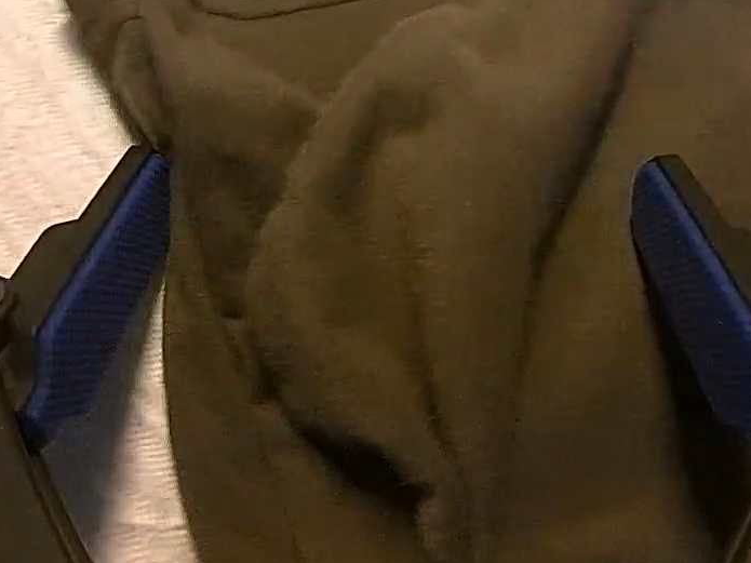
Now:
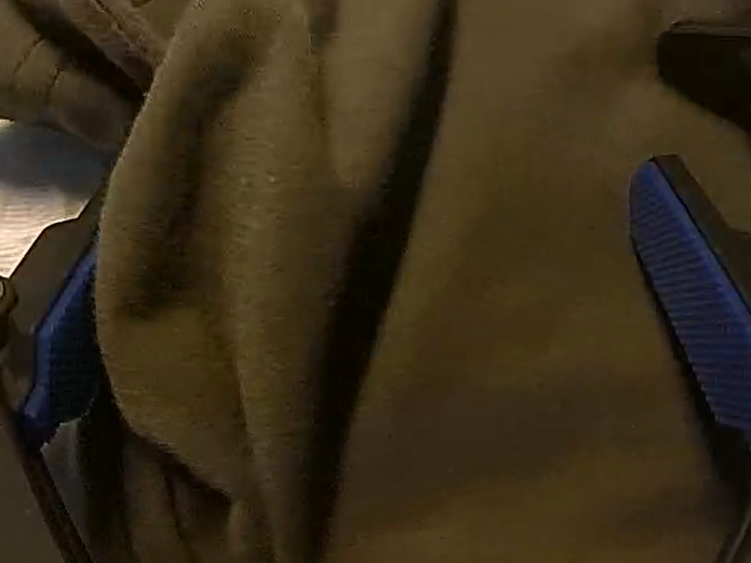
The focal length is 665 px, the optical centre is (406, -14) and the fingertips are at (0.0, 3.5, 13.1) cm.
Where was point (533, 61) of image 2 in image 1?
[687, 114]
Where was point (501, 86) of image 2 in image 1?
[660, 133]
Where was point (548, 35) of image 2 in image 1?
[701, 93]
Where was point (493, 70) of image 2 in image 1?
[653, 118]
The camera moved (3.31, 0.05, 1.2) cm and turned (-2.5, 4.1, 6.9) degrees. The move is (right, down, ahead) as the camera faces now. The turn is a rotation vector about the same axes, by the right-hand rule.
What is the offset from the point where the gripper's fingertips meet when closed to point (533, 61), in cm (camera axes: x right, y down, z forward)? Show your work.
Same point in image 1: (687, 114)
Lens distortion: too large to triangulate
Depth by eye: about 13.0 cm
Right of the camera = (x - centre x) * depth / focal length = (533 - 406) * 13.0 / 665 = 2.5 cm
Down from the camera = (y - centre y) * depth / focal length = (61 - (-14)) * 13.0 / 665 = 1.5 cm
Offset = (right, down, depth) - fingertips = (2.5, 1.5, 13.0) - (0.0, 3.5, 13.1) = (2.5, -2.0, -0.1) cm
Between the fingers? no
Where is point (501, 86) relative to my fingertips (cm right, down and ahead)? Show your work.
Same point in image 1: (660, 133)
Lens distortion: too large to triangulate
Depth by eye: about 12.3 cm
Right of the camera = (x - centre x) * depth / focal length = (501 - 406) * 12.3 / 665 = 1.8 cm
Down from the camera = (y - centre y) * depth / focal length = (86 - (-14)) * 12.3 / 665 = 1.8 cm
Offset = (right, down, depth) - fingertips = (1.8, 1.8, 12.3) - (0.0, 3.5, 13.1) = (1.8, -1.7, -0.8) cm
Between the fingers? maybe
